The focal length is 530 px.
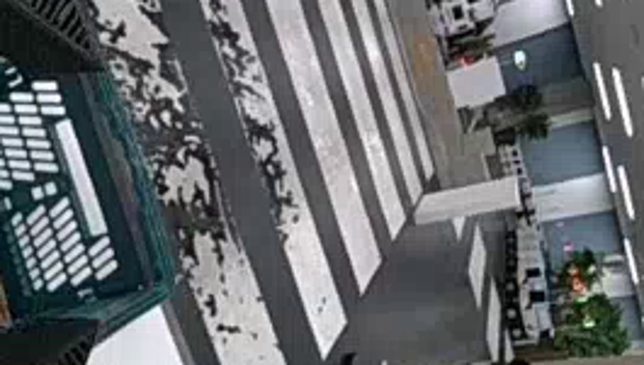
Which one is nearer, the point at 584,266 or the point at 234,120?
the point at 234,120

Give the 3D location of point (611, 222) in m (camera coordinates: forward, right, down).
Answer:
(12.890, 6.779, 0.954)

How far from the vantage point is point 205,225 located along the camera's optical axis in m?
1.945

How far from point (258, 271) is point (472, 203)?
3.132m

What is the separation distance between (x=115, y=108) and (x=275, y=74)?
8.408ft

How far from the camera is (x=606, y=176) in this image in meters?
12.854

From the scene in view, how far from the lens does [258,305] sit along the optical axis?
2152 millimetres

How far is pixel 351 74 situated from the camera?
415.7cm

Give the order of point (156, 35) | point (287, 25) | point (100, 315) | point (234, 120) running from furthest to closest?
point (287, 25)
point (234, 120)
point (156, 35)
point (100, 315)

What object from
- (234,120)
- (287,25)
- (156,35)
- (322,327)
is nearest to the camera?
(156,35)

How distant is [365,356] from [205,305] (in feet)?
4.991

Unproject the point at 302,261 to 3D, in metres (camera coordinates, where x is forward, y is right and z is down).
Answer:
(2.602, -0.102, 0.391)

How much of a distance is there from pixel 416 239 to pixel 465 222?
3.014 m

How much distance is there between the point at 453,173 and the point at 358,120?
3.345 meters

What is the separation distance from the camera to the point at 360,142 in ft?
12.977

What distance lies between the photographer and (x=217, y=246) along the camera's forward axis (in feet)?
6.517

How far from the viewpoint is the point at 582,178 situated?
1303.8cm

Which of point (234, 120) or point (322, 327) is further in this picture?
point (322, 327)

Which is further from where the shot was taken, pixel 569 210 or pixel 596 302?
pixel 569 210

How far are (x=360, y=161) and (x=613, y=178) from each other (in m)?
10.812

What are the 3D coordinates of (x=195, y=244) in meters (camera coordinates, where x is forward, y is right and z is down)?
(1.867, -0.458, 0.224)

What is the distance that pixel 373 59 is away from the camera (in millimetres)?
4916

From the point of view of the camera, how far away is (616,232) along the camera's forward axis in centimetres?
1289.0
